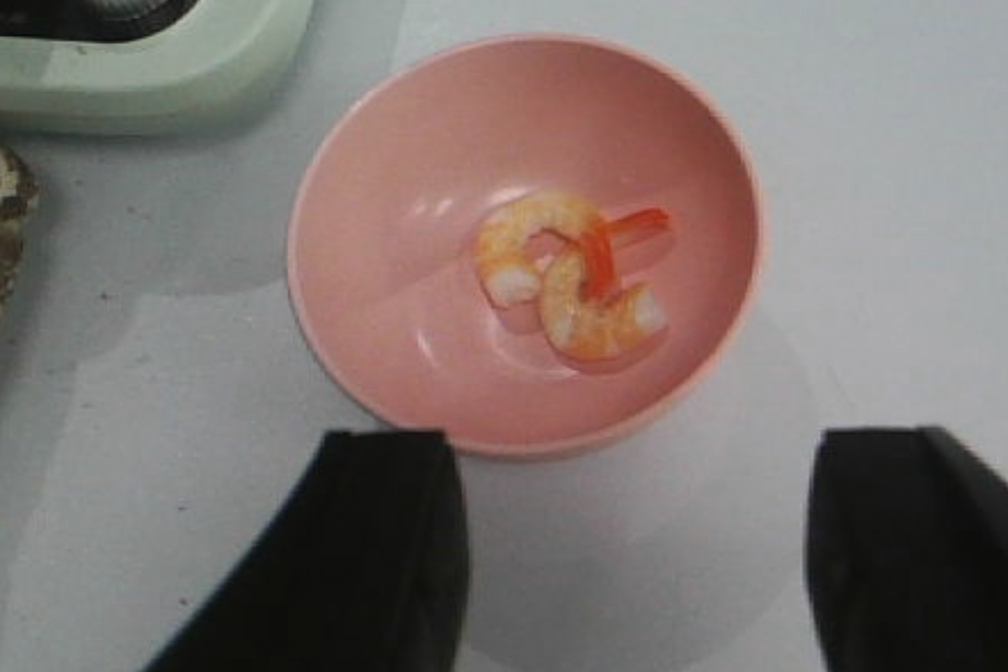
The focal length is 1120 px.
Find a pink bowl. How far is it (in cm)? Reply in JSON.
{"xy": [492, 122], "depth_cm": 36.5}
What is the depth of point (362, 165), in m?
0.346
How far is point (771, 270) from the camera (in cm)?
37.3
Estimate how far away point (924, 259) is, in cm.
37.4
